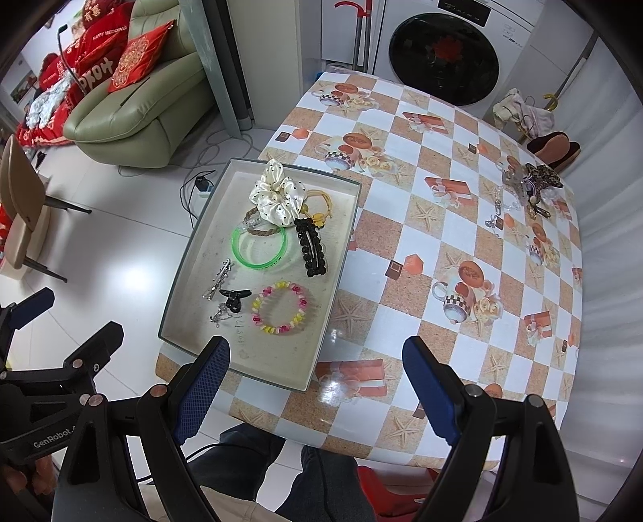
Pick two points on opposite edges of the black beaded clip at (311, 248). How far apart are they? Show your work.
Physical span ≈ 7.8 cm
Opposite edges: (304, 218), (317, 274)
Span in the image = sqrt((317 - 304)^2 + (274 - 218)^2) = 57 px
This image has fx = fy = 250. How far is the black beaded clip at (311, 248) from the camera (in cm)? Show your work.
Distance = focal length * physical span / span in the image = 250 * 7.8 / 57 = 34.2 cm
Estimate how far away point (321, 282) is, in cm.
32.8
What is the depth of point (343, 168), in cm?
37.9
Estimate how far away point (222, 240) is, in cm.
34.1
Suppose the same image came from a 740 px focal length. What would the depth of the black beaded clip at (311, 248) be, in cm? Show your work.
Distance = focal length * physical span / span in the image = 740 * 7.8 / 57 = 101.3 cm
